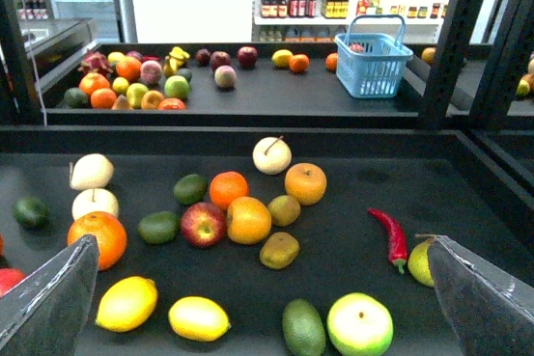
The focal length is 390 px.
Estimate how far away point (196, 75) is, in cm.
158.0
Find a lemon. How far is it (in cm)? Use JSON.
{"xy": [128, 303], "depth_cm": 53.3}
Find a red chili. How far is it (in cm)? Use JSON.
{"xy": [397, 241], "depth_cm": 67.0}
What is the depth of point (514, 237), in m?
0.713
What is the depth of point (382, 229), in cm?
73.6
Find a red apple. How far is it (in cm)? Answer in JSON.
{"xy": [202, 224], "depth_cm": 67.6}
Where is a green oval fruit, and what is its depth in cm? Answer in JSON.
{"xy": [158, 227], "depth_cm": 69.0}
